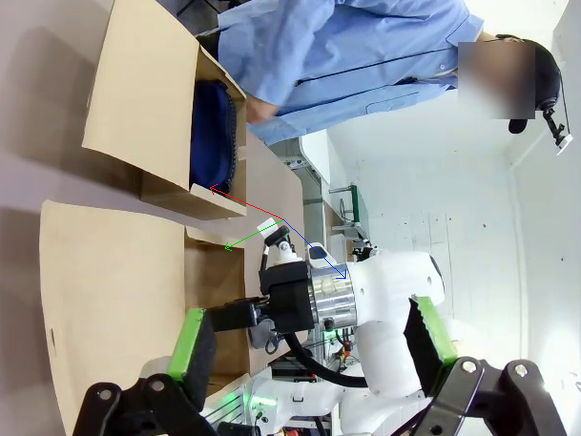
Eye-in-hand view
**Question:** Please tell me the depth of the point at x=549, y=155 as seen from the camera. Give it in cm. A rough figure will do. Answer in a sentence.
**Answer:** It's roughly 267cm from the lens.

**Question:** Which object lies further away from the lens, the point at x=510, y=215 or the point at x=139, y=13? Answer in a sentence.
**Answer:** The point at x=510, y=215 is farther.

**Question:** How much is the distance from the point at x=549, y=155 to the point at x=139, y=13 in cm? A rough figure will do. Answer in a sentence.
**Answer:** They're about 359cm apart.

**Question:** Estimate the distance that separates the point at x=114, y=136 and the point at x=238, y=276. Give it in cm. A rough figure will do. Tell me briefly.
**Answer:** About 35cm apart.

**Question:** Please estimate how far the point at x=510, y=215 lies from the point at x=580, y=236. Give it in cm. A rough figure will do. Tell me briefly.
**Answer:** approx 127cm

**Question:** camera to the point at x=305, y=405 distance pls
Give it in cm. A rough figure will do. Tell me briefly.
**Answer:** 95cm.

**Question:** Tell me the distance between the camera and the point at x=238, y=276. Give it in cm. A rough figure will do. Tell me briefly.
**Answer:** 59cm, roughly.

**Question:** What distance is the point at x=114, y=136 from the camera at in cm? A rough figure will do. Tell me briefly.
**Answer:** Approximately 29cm.

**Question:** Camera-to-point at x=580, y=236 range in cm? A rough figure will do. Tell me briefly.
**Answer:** Maybe 220cm.

